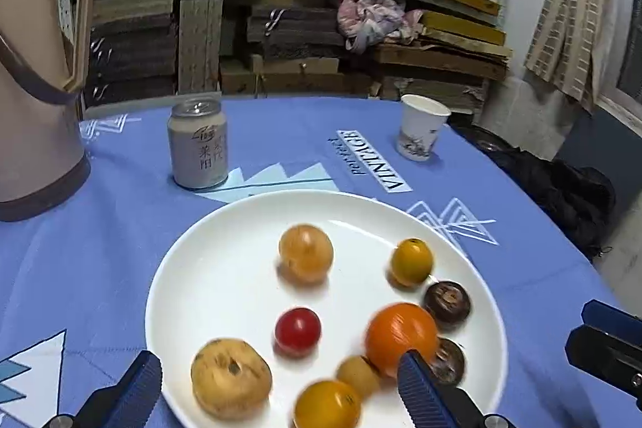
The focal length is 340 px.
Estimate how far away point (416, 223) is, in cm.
29.7
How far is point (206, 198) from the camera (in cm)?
36.0
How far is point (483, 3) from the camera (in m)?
0.989
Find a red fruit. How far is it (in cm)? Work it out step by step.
Position in the image: (299, 329)
Edge pixels: (286, 354), (308, 309)
Span in pixels = √((308 − 286)² + (354 − 309)²) = 50 px
True span ≈ 3.2 cm
Distance = focal length × true span / span in pixels = 340 × 3.2 / 50 = 21.8 cm
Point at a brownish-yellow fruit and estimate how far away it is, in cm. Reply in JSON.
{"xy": [354, 369], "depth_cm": 19.2}
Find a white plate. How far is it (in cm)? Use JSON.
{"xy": [215, 284], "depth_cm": 26.0}
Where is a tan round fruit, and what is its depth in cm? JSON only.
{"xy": [230, 379], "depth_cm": 17.1}
